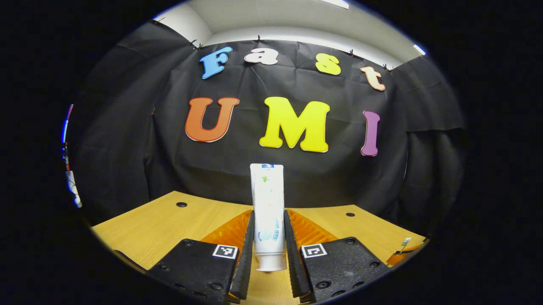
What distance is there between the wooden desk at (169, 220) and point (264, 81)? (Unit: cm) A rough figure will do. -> 86cm
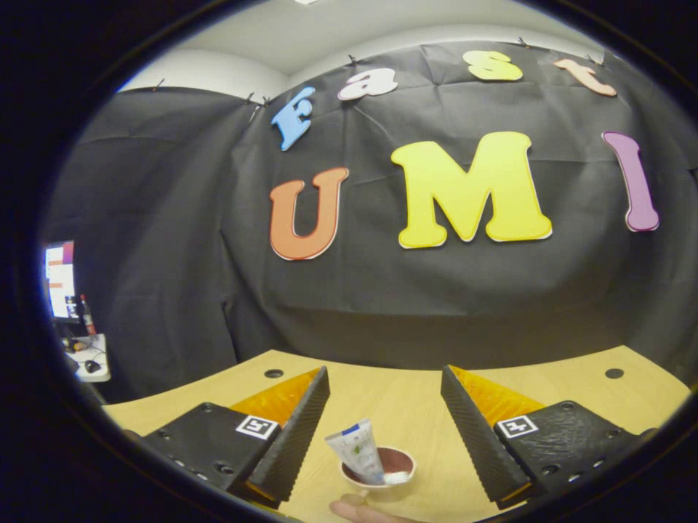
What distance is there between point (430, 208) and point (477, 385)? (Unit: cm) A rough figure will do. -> 51cm
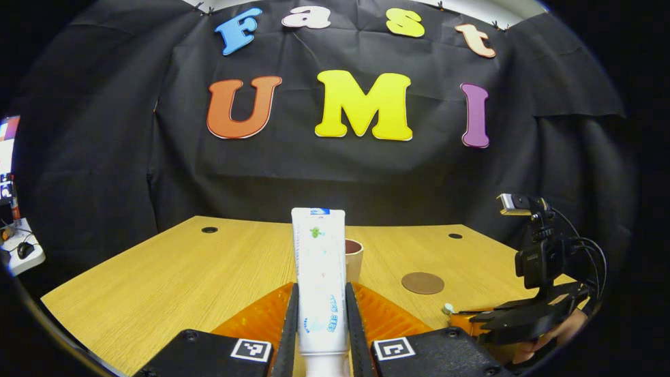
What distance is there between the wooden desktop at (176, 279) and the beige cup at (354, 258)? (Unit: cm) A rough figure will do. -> 34cm
